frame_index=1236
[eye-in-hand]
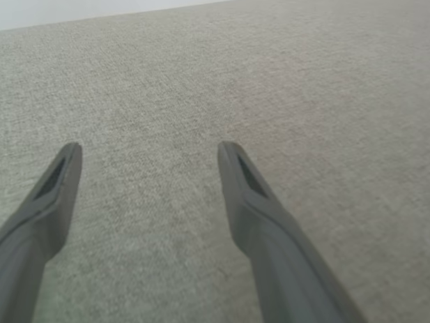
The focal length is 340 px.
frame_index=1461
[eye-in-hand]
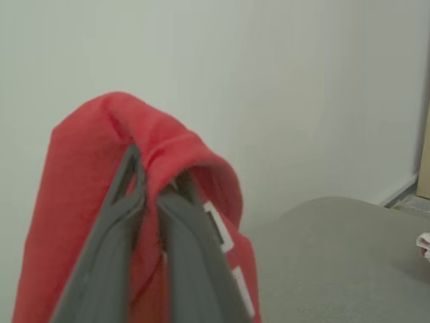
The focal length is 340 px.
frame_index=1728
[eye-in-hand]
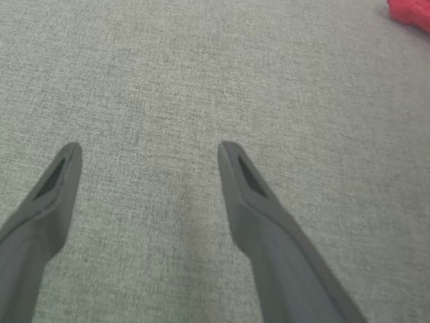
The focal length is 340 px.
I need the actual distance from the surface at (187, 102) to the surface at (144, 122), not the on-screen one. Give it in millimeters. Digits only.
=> 25
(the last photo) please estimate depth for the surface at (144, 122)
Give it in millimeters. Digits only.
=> 153
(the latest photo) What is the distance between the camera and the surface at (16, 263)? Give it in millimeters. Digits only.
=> 63
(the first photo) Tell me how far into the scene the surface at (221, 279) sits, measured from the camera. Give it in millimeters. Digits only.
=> 98
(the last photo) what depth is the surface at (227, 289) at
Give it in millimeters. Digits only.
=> 128
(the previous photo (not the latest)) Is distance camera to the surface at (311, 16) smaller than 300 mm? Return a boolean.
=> false
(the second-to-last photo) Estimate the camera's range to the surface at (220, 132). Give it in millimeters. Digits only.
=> 632
